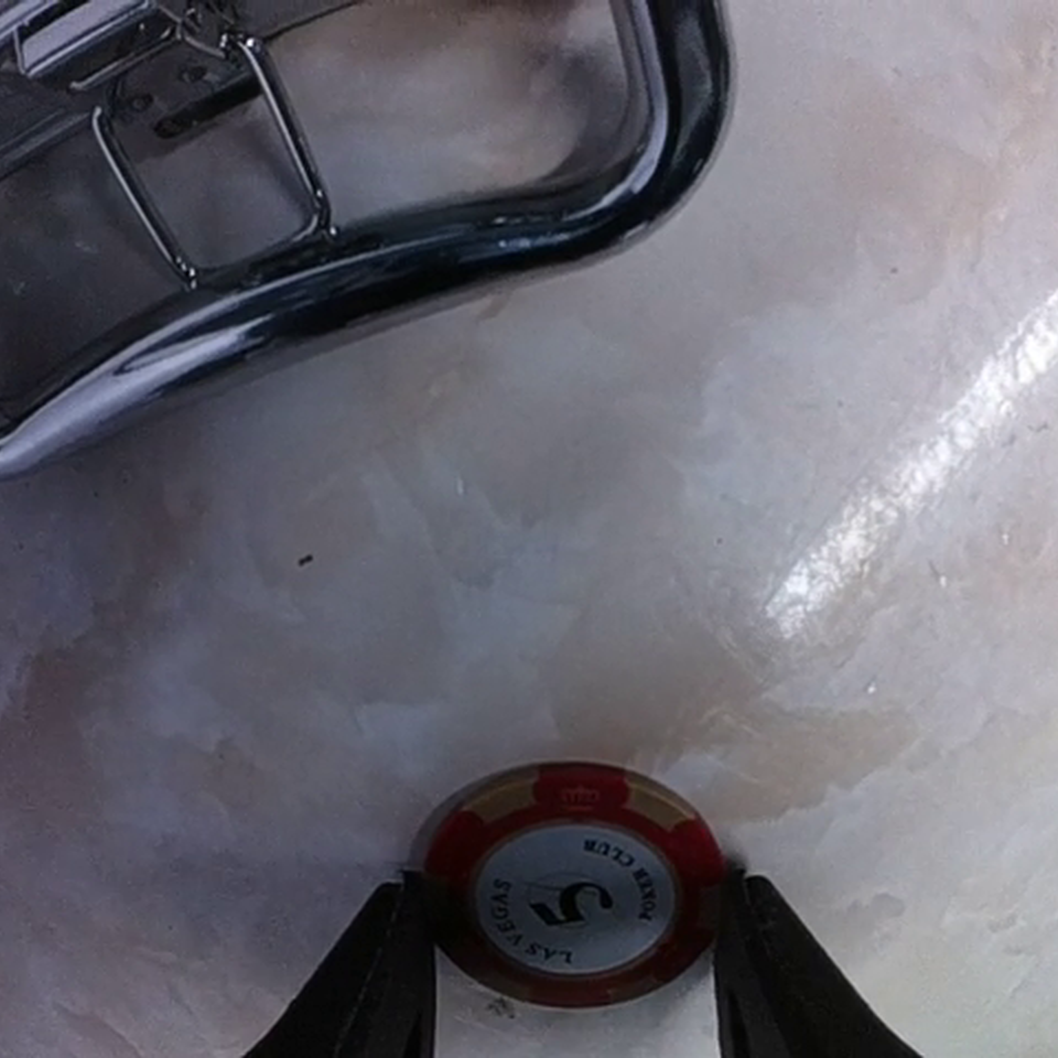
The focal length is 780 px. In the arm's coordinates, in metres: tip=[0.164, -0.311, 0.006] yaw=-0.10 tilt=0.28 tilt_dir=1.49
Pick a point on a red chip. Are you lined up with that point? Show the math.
Red chip: at (571, 871)
Spot straight below the gripper: (571, 915)
Error right in the image ≈ 0.000 m
Error up in the image ≈ 0.008 m
Image right, in the arm's axes = (cos(yaw), sin(yaw)) = (cos(-0.10), sin(-0.10)) = (0.995, -0.100)
Image up, in the arm's axes = (-sin(yaw), cos(yaw)) = (0.100, 0.995)
Move = error right · image right + error up · image up = 0.000 · (0.995, -0.100) + 0.008 · (0.100, 0.995) = (0.001, 0.008) m
Goal = tip + move = (0.164, -0.311) + (0.001, 0.008) = (0.165, -0.303) m
Distance to move = √(0.001² + 0.008²) = 0.008 m
Lined up (within 0.02 m)? 0.008 < 0.02, so yes
